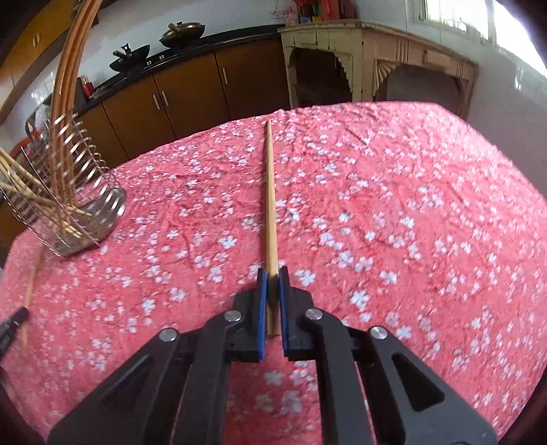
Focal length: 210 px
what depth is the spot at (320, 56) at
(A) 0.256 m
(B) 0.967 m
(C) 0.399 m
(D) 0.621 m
(B)
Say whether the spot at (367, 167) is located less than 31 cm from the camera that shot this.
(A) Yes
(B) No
(A)
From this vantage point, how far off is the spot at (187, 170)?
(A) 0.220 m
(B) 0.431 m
(A)
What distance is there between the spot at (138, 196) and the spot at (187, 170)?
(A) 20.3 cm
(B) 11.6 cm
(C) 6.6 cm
(C)
